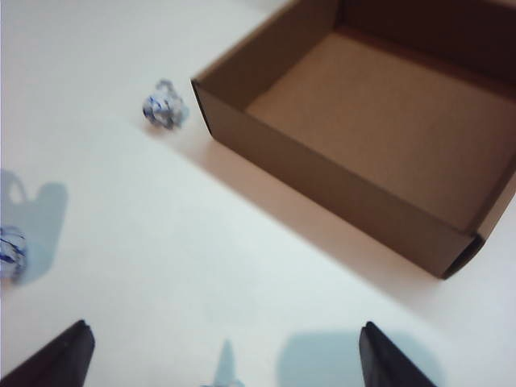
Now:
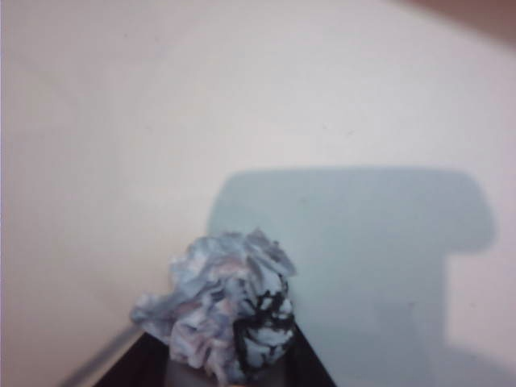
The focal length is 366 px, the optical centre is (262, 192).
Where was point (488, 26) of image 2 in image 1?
[371, 280]
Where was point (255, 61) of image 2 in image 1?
[253, 279]
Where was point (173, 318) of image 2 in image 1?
out of view
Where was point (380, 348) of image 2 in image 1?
out of view
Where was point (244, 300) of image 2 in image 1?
out of view
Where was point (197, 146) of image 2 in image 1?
[215, 323]
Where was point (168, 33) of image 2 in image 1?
[210, 256]
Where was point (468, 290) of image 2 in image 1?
out of view
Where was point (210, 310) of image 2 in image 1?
out of view
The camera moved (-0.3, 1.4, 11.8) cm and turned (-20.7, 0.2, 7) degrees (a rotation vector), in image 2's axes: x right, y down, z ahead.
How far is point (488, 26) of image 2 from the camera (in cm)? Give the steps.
Same point in image 1: (371, 280)
Lens distortion: small
Corrected for the turn = (371, 280) rotated by (20.7, -0.2, -7) degrees = (370, 133)
Shift in x = 370 − 488 = -118 px
Pixels from centre = 370 − 262 = 108 px
Depth = (focal length × move right − pixels from centre × move ahead) ÷ shift = (366 × (-0.3) − 108 × 11.8) ÷ (-118) = (-109.8 − 1274.4) ÷ (-118) = -1384.2 ÷ (-118) = 11.7 cm
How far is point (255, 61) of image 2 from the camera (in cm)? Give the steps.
Same point in image 1: (253, 279)
Lens distortion: small
Corrected for the turn = (253, 279) rotated by (20.7, -0.2, -7) degrees = (254, 146)
Shift in y = 146 − 61 = 85 px
Pixels from centre = 146 − 192 = -46 px
Depth = (focal length × move down − pixels from centre × move ahead) ÷ shift = (366 × 1.4 − (-46) × 11.8) ÷ 85 = (512.4 − (-542.8)) ÷ 85 = 1055.2 ÷ 85 = 12.4 cm
